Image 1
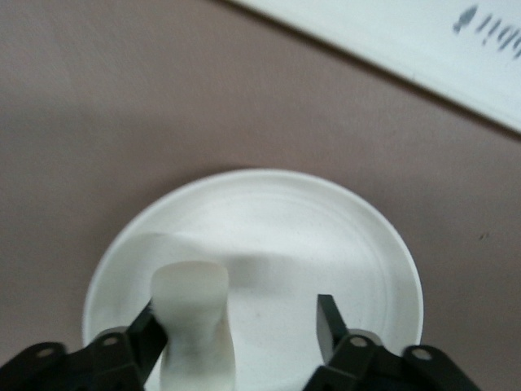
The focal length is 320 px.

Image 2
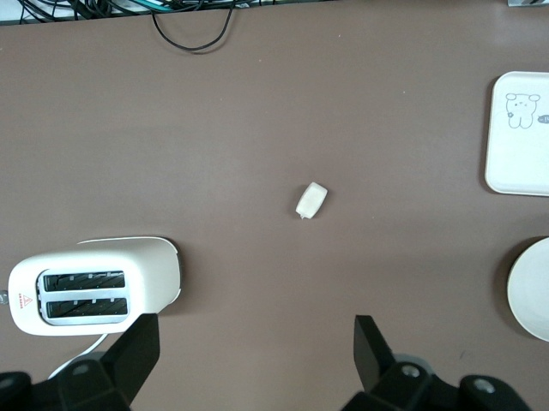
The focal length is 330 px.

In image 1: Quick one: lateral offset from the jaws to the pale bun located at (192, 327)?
0.020 meters to the left
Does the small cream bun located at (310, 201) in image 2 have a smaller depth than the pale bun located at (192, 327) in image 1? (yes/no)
no
